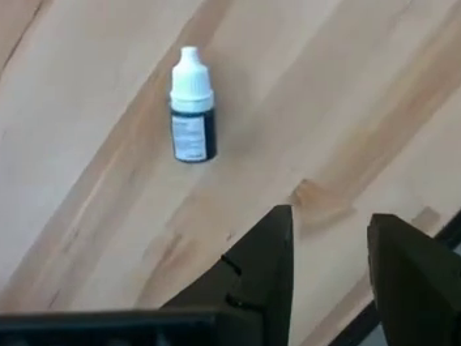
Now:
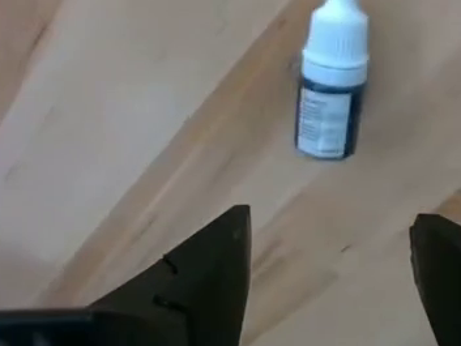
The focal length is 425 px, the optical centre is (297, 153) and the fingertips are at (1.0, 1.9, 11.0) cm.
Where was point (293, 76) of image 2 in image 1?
[168, 109]
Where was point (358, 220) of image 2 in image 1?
[235, 210]
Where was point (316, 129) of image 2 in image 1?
[184, 142]
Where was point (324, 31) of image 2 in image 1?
[181, 79]
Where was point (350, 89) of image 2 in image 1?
[203, 113]
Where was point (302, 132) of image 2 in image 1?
[176, 145]
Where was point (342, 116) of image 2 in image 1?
[200, 131]
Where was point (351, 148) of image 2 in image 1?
[213, 152]
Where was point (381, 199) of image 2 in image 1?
[248, 191]
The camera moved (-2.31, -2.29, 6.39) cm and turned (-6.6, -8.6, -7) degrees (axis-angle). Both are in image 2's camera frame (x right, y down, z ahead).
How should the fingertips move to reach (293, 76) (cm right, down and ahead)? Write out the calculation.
Same point in image 1: (168, 109)
Lens distortion: small
Without the rotation = (168, 109) rotated by (6.6, 8.6, 7) degrees = (242, 50)
Disparity in x = 242 - 293 = -51 px
Pixels from centre = 242 - 297 = -55 px
Depth = (focal length * move right - pixels from centre * move ahead) / disparity = (425 * (-2.31) - (-55) * 6.39) / (-51) = (-981.75 - (-351.45)) / (-51) = -630.3 / (-51) = 12.4 cm
Right of the camera = (x - centre x) * depth / focal length = (293 - 297) * 12.4 / 425 = -0.1 cm
Down from the camera = (y - centre y) * depth / focal length = (76 - 153) * 12.4 / 425 = -2.2 cm
From the fingertips = (right, down, depth) - fingertips = (-0.1, -2.2, 12.4) - (1.0, 1.9, 11.0) = (-1.1, -4.1, 1.4) cm
Between the fingers? no
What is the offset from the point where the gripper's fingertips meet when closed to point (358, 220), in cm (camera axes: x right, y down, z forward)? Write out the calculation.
Same point in image 1: (235, 210)
Lens distortion: small
Without the rotation = (235, 210) rotated by (6.6, 8.6, 7) degrees = (296, 156)
Disparity in y = 156 - 220 = -64 px
Pixels from centre = 156 - 153 = 3 px
Depth = (focal length * move down - pixels from centre * move ahead) / disparity = (425 * (-2.29) - 3 * 6.39) / (-64) = (-973.25 - 19.17) / (-64) = -992.42 / (-64) = 15.5 cm
Right of the camera = (x - centre x) * depth / focal length = (358 - 297) * 15.5 / 425 = 2.2 cm
Down from the camera = (y - centre y) * depth / focal length = (220 - 153) * 15.5 / 425 = 2.4 cm
From the fingertips = (right, down, depth) - fingertips = (2.2, 2.4, 15.5) - (1.0, 1.9, 11.0) = (1.2, 0.5, 4.5) cm
Between the fingers? no
